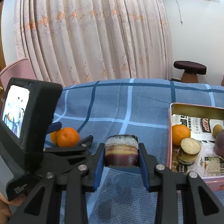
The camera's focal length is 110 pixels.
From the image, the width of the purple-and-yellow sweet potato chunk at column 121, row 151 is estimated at 3.1 centimeters.
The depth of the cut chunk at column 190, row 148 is 12.7 centimeters.
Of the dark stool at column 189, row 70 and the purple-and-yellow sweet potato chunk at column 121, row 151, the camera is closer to the purple-and-yellow sweet potato chunk.
